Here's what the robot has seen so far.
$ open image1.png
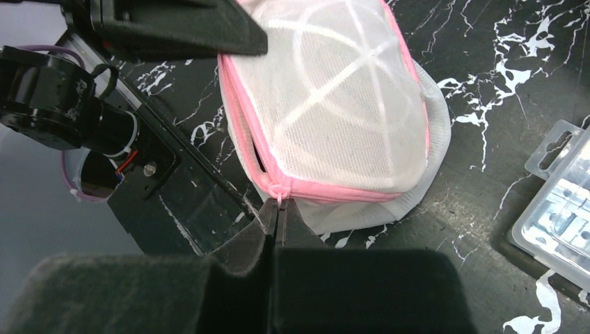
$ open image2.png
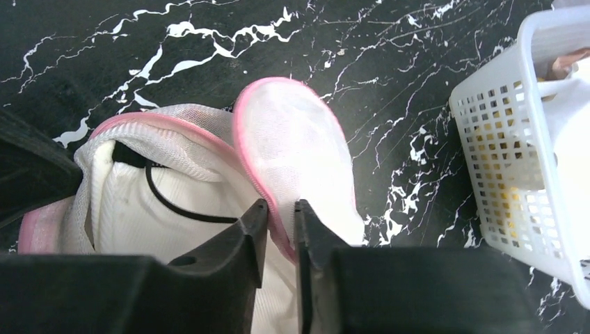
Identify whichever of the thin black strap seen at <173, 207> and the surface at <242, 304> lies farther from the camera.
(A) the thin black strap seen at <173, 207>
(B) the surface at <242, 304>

A

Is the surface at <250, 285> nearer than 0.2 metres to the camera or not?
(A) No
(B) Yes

B

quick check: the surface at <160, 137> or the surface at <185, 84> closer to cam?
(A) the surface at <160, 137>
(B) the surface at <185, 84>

A

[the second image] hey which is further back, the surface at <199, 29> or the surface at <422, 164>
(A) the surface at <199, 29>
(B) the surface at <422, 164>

B

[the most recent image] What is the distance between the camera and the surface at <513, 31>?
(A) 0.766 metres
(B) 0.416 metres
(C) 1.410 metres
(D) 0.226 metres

B

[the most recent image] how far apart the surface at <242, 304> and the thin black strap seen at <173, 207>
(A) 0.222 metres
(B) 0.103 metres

B

